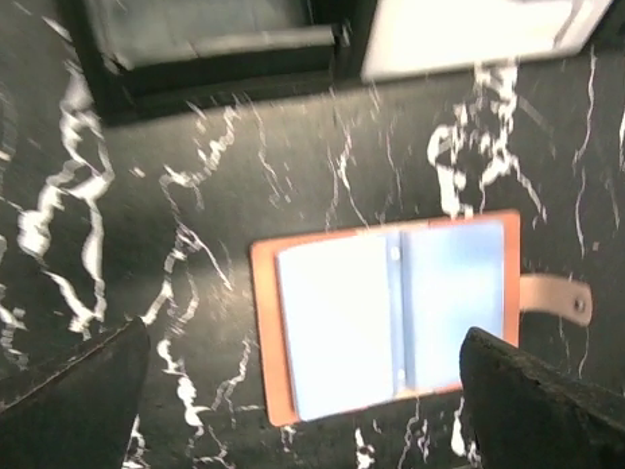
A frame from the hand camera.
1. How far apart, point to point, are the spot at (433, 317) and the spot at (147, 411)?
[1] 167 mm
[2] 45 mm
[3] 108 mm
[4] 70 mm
[1]
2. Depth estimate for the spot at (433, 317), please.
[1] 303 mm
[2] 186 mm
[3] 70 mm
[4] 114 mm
[1]
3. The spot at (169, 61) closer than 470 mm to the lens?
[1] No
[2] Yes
[2]
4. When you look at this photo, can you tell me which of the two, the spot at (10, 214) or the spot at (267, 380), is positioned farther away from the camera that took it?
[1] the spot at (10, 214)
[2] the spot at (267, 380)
[2]
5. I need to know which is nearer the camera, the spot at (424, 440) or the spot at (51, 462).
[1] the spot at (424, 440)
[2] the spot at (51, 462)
[2]
